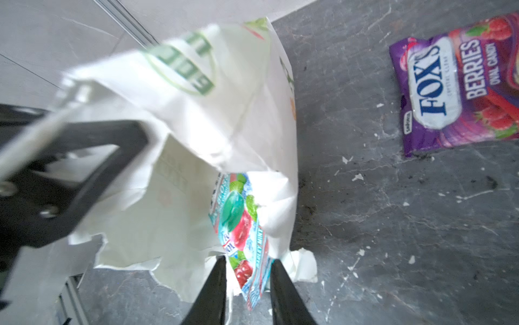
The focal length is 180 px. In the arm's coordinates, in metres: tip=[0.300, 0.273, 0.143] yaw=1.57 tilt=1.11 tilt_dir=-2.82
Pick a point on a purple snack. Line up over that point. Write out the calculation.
Purple snack: pixel (461, 84)
Spot straight below the gripper: (295, 271)
Error right in the image ≈ 0.167 m
Error up in the image ≈ 0.136 m
Image right, in the arm's axes = (cos(yaw), sin(yaw)) = (cos(1.57), sin(1.57)) = (0.001, 1.000)
Image up, in the arm's axes = (-sin(yaw), cos(yaw)) = (-1.000, 0.001)
Move = error right × image right + error up × image up = 0.167 × (0.001, 1.000) + 0.136 × (-1.000, 0.001) = (-0.136, 0.167) m
Goal = tip + move = (0.300, 0.273) + (-0.136, 0.167) = (0.164, 0.440) m
Distance to move = √((-0.136)² + 0.167²) = 0.215 m
Lined up before the move (within 0.02 m)? 0.215 ≥ 0.02, so no
